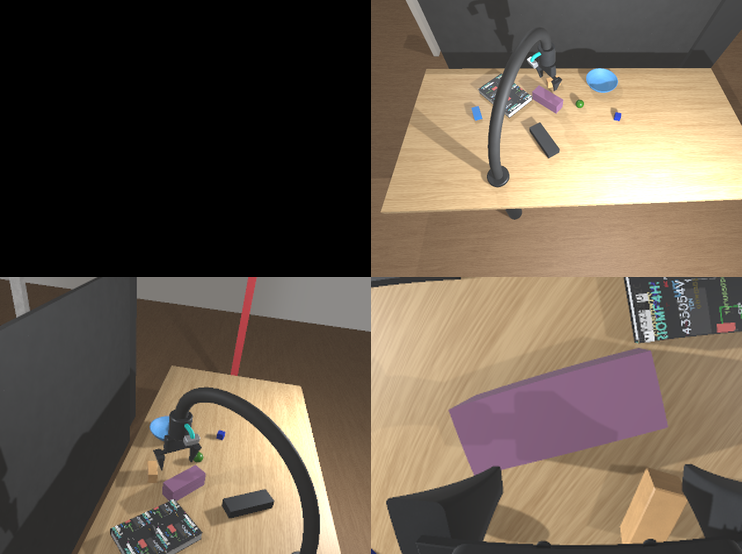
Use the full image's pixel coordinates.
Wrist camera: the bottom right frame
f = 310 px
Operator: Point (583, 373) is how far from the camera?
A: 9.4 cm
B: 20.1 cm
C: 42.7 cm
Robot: B
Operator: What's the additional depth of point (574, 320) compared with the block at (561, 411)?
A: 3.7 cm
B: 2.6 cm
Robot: A
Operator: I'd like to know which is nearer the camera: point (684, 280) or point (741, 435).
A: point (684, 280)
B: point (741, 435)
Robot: A
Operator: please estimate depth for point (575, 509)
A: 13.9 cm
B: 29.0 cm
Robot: B
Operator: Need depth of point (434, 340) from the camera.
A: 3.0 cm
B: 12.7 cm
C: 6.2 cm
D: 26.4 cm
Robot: D
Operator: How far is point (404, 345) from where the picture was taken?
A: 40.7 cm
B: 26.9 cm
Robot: B
